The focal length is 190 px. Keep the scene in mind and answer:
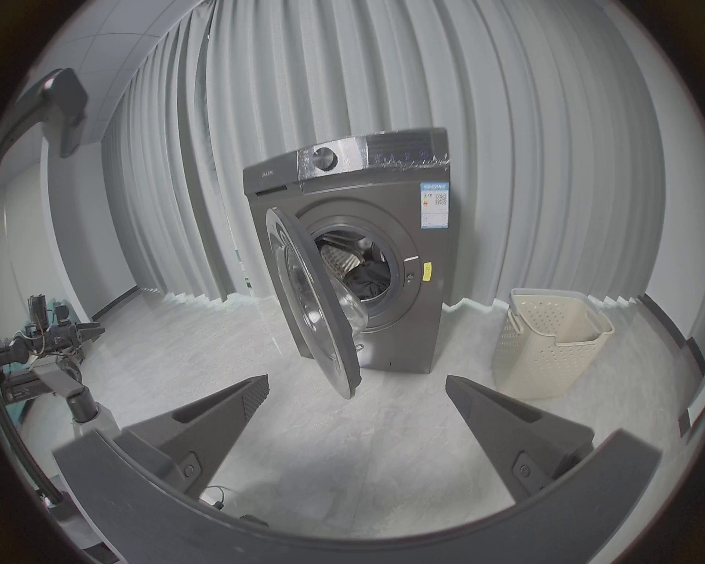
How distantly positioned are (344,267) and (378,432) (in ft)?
2.263

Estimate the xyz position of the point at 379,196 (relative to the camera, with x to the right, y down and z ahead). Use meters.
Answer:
(0.063, -0.209, 0.438)

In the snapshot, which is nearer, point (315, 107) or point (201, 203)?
point (315, 107)

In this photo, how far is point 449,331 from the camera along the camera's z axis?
91.5 cm

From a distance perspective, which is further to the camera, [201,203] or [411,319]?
[201,203]

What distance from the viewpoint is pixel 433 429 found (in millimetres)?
515

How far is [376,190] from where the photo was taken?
0.431 meters

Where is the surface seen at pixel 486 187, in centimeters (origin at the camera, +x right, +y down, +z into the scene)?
(64.9, -46.2, 75.2)

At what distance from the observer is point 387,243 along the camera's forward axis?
1.647 feet

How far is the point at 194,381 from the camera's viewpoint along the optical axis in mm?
757

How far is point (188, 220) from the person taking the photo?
1.166 m

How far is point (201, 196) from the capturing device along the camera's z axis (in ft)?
3.572

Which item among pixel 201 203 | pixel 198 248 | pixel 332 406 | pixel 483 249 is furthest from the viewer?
pixel 198 248

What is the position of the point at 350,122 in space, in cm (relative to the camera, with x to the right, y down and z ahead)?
(-1.1, -80.1, 77.8)

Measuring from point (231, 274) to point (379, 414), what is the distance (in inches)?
56.09

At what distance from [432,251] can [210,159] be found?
1.465 m

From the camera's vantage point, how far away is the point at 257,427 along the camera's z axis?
0.571 metres

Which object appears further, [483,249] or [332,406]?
[483,249]

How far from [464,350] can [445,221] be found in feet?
2.187

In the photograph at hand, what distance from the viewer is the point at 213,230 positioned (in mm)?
1210

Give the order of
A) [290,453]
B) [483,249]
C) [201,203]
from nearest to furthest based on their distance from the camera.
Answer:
[290,453], [483,249], [201,203]

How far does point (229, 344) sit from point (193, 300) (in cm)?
111.5

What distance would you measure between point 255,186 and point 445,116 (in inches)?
33.36
